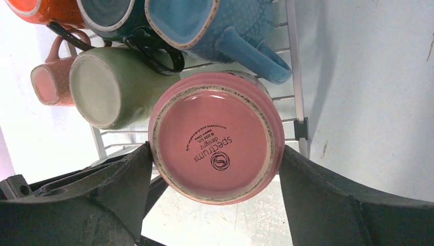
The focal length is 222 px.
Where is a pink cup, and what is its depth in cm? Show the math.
Pixel: (217, 139)
Endpoints: (148, 138), (283, 138)
Size in the image = 283 - 148 = 135 px
Physical size ~ 8.0 cm
Depth = focal length * physical size / size in the image = 222 * 8.0 / 135 = 13.2 cm
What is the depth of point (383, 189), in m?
0.256
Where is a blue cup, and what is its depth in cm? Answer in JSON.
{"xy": [205, 26], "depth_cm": 13.5}
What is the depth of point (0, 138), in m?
0.611
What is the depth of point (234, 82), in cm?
12.1
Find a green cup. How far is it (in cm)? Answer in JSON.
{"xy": [102, 89], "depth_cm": 20.7}
